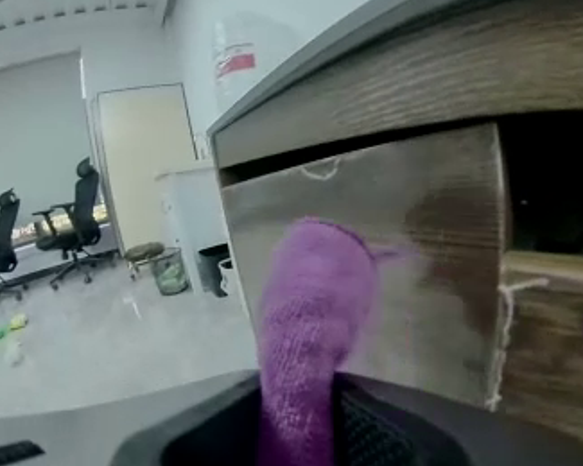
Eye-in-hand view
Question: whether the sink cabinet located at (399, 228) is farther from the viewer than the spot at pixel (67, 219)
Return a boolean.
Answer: False

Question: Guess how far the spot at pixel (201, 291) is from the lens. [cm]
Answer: 168.2

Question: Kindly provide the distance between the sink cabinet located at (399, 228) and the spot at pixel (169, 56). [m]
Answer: 3.412

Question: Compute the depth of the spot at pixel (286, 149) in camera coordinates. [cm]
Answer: 23.5

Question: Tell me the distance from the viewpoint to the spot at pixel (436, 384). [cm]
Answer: 14.9

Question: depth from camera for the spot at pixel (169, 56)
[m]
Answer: 2.563

